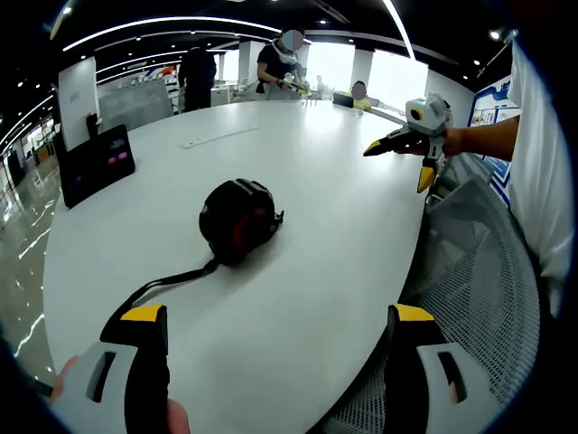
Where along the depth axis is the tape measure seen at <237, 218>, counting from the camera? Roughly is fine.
I'd say 18 centimetres.

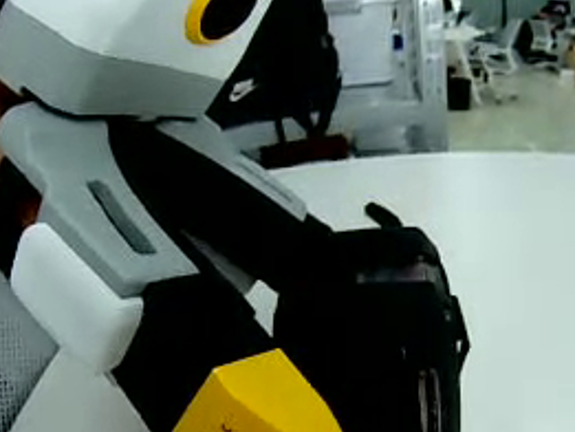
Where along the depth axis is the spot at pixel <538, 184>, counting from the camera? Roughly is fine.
I'd say 36 centimetres.

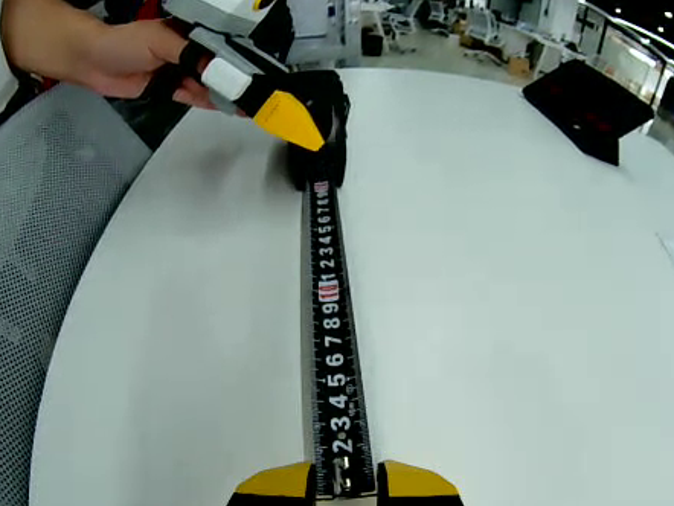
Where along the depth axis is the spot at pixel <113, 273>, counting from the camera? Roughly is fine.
I'd say 21 centimetres.

